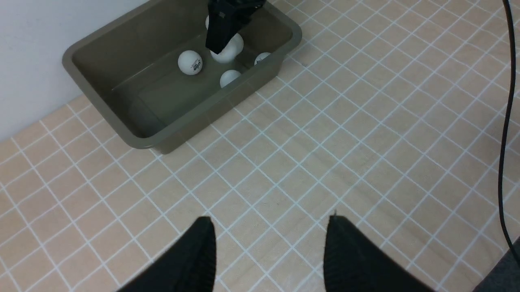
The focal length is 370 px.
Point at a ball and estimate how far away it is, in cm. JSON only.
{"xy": [190, 60], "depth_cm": 59.6}
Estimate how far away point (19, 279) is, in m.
0.47
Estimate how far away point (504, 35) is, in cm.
65.7
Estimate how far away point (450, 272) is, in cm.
46.2
